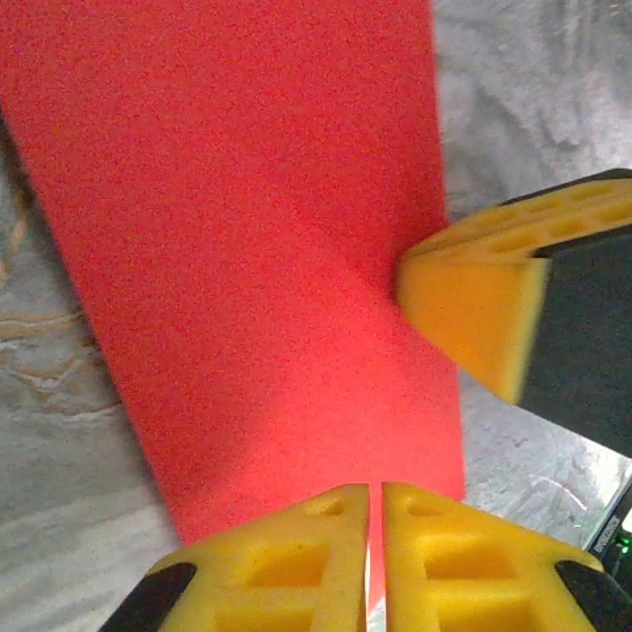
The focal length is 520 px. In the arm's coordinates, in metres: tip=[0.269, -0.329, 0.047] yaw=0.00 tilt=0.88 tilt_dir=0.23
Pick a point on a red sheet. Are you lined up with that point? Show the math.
Red sheet: at (232, 158)
Spot straight below the gripper: (264, 452)
Offset right in the image ~ -0.004 m
Offset up in the image ~ 0.061 m
Image right, in the arm's axes = (cos(yaw), sin(yaw)) = (cos(0.00), sin(0.00)) = (1.000, 0.000)
Image up, in the arm's axes = (-sin(yaw), cos(yaw)) = (0.000, 1.000)
Move = offset right * image right + offset up * image up = -0.004 * (1.000, 0.000) + 0.061 * (0.000, 1.000) = (-0.004, 0.061) m
Goal = tip + move = (0.269, -0.329) + (-0.004, 0.061) = (0.265, -0.268) m
Distance to move = sqrt((-0.004)**2 + 0.061**2) = 0.061 m
Lined up (within 0.02 m)? 0.061 >= 0.02, so no
